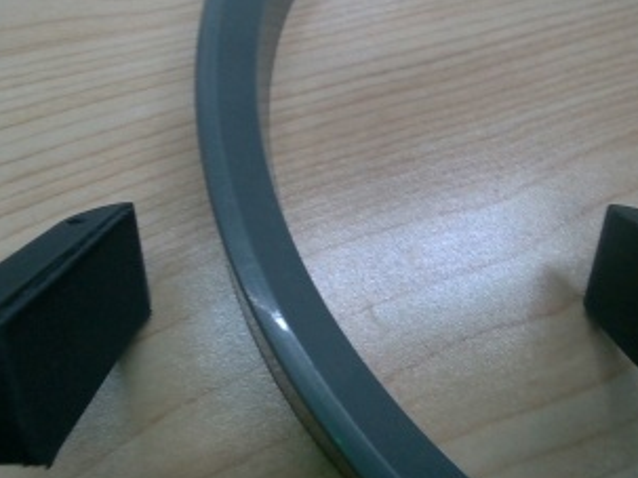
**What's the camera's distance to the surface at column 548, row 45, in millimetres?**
~122 millimetres

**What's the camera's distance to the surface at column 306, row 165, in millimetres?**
~109 millimetres

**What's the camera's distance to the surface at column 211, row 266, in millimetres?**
~100 millimetres

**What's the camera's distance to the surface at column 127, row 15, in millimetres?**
~129 millimetres

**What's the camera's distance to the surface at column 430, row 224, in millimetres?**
~103 millimetres

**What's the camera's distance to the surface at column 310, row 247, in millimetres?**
~101 millimetres

